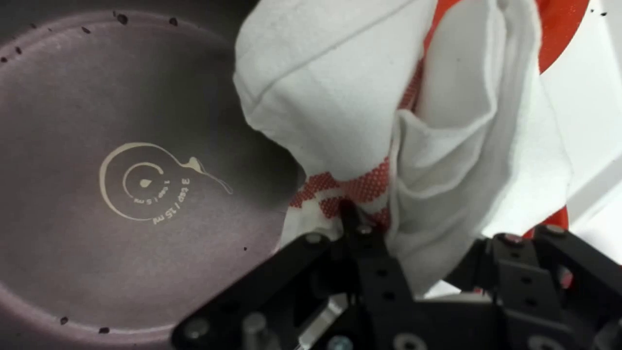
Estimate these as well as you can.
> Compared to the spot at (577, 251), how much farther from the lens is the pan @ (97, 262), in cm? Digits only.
14.5
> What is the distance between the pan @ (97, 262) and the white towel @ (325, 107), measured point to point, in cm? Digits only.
22.5
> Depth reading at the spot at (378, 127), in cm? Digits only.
12.9
